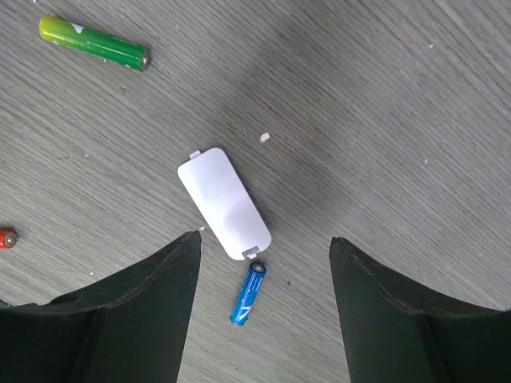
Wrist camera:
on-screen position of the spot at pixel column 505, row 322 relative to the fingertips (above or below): Below.
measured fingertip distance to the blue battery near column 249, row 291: 2.0 inches.
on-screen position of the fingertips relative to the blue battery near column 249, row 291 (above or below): Above.
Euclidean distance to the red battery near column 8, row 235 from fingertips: 5.8 inches.
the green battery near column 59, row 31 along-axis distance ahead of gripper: 2.3 inches.
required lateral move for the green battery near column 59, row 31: Left.
